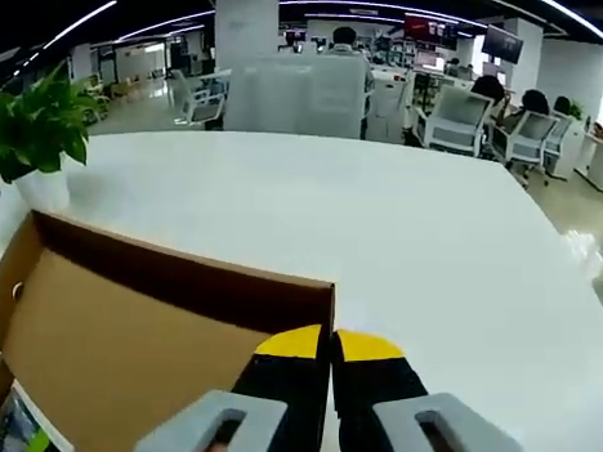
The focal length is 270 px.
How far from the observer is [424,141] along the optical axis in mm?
1914

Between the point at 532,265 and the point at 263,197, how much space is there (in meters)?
0.496

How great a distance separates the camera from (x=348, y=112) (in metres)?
0.757

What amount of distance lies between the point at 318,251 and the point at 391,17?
236.11 inches

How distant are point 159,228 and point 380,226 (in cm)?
37.0

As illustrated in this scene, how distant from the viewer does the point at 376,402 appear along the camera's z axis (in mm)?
63

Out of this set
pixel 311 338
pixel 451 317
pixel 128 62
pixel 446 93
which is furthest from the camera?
pixel 128 62

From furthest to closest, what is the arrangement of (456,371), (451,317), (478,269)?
(478,269) → (451,317) → (456,371)

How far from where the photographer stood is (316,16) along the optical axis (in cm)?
444.0

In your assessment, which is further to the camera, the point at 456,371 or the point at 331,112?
the point at 331,112

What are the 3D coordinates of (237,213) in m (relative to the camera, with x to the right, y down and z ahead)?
(-0.109, -0.021, 0.455)

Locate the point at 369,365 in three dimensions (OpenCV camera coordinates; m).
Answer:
(0.022, 0.048, 0.083)

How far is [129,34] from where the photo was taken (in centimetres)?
399.3

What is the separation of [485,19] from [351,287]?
6.595m

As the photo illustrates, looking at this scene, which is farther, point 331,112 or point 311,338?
point 331,112

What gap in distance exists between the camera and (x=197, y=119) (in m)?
2.342

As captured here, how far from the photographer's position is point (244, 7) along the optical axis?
3.539 metres

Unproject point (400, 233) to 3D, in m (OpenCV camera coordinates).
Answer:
(0.154, 0.014, 0.406)

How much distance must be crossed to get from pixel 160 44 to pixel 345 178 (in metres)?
6.232

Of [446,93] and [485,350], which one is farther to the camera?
[446,93]

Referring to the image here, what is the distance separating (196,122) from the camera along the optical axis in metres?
2.350

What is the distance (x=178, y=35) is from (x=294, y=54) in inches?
219.73

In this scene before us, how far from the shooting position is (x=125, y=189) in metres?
0.526
